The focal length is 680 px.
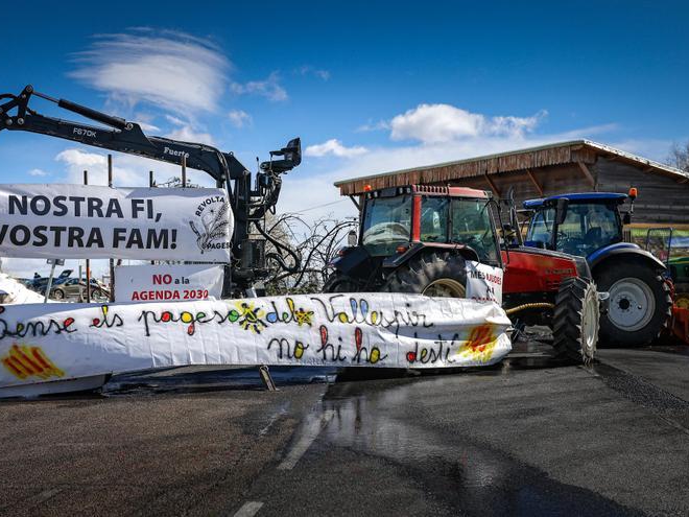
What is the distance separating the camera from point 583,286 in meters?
9.24

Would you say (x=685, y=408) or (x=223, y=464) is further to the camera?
(x=685, y=408)

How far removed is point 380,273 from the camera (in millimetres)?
9647

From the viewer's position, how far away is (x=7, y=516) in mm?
3571

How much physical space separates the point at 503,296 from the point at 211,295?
4.58 meters

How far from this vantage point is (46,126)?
1296 cm

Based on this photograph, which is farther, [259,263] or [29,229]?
[259,263]

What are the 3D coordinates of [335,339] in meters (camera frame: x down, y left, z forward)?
(0.94, 0.11, 7.79)

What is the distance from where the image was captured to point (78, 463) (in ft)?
15.0

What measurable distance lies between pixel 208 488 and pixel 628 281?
31.1 ft

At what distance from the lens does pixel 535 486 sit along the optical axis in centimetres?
416

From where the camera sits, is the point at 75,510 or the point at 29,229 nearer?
the point at 75,510

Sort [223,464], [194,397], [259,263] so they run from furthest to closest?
[259,263], [194,397], [223,464]

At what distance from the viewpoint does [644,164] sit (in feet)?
69.9

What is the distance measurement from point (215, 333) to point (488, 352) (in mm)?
3500

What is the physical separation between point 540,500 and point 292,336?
13.6 feet

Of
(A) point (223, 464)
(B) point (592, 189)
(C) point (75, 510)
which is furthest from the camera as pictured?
(B) point (592, 189)

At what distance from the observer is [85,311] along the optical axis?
7.11m

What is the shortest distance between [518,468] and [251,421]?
2363mm

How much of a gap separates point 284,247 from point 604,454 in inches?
411

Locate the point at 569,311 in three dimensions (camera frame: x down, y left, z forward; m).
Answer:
(0.69, -2.91, 9.01)

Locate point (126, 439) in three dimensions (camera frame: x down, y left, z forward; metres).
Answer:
(1.41, 1.70, 5.21)

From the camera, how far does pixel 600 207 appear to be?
40.8 feet
